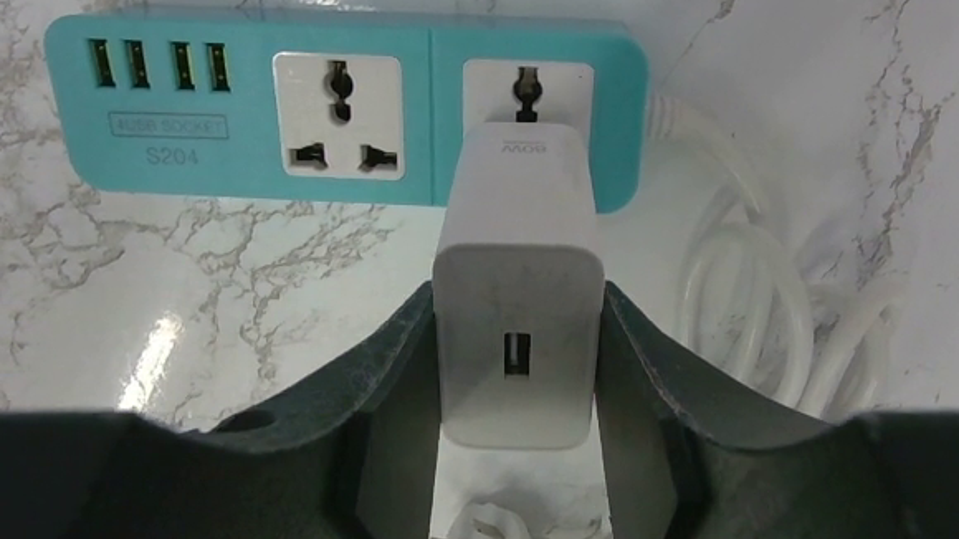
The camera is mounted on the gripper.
Query: If I tell you to grab whichever is farther right in the image, which do you take, the teal power strip at 171,106 or the white plug at 520,280?
Result: the white plug
Query: If someone who confuses left with right were asked to point at the object on the right here, which would they point at, the white plug at 520,280 or the teal power strip at 171,106?
Result: the teal power strip
